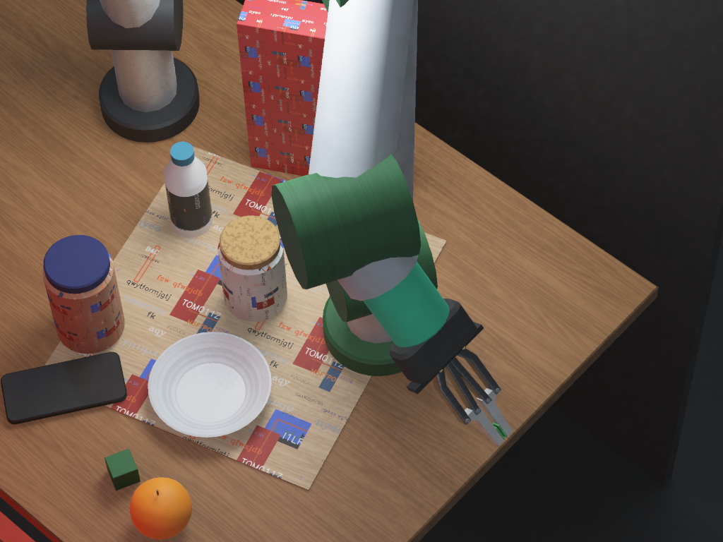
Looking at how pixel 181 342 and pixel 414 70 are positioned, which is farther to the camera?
pixel 181 342

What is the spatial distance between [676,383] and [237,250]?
79.8 centimetres

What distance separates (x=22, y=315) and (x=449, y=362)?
78.7 cm

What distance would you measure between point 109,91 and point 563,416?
38.27 inches

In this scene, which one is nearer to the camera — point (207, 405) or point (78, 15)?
point (207, 405)

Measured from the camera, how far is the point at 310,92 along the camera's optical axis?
2685mm

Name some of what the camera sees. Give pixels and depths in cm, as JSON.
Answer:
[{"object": "block", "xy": [122, 469], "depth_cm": 254.9}, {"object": "jar", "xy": [252, 268], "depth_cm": 260.3}]

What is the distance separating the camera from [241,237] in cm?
261.8

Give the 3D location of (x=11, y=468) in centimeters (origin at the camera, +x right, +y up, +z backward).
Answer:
(-43.1, -24.3, -259.0)

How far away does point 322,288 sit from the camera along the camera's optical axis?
273.1 centimetres

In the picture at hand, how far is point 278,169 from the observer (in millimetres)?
2839

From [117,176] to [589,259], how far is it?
646mm

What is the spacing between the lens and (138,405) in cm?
263.5

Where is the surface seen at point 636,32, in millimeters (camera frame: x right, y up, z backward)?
(339, 294, -2590)

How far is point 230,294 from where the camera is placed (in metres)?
2.665

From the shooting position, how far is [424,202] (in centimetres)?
280.9

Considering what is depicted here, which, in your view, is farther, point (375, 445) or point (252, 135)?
point (252, 135)

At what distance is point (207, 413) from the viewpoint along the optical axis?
2.621 metres
